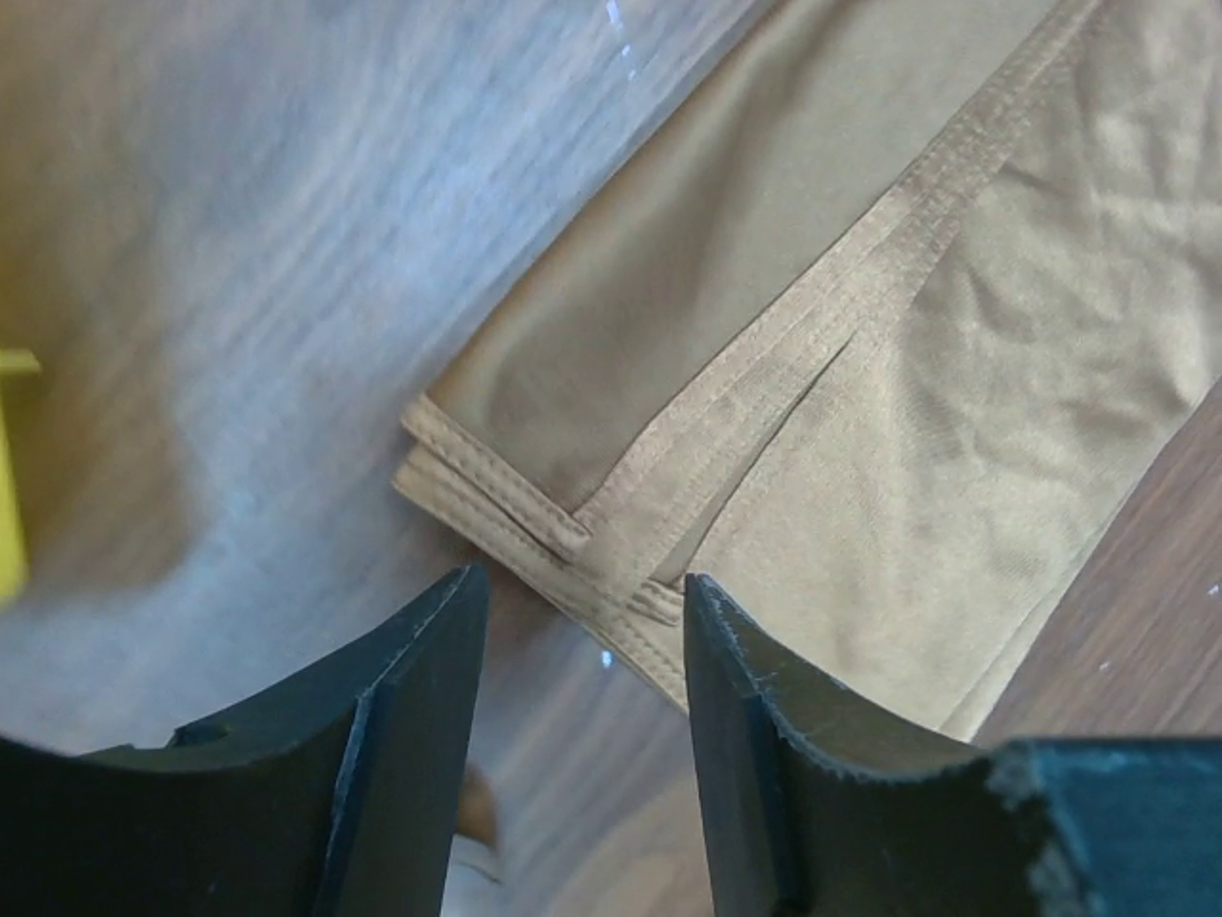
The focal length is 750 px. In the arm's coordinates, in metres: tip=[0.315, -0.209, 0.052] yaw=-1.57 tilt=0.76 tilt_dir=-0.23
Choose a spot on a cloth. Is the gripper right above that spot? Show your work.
Cloth: pixel (854, 358)
Spot straight below the gripper: (555, 548)
Error right in the image ≈ 0.081 m
Error up in the image ≈ 0.049 m
Image right, in the arm's axes = (cos(yaw), sin(yaw)) = (cos(-1.57), sin(-1.57)) = (0.001, -1.000)
Image up, in the arm's axes = (-sin(yaw), cos(yaw)) = (1.000, 0.001)
Move = error right * image right + error up * image up = 0.081 * (0.001, -1.000) + 0.049 * (1.000, 0.001) = (0.049, -0.081) m
Goal = tip + move = (0.315, -0.209) + (0.049, -0.081) = (0.364, -0.290) m
Distance to move = sqrt(0.049^2 + (-0.081)^2) = 0.095 m
Lined up (within 0.02 m)? 0.095 >= 0.02, so no
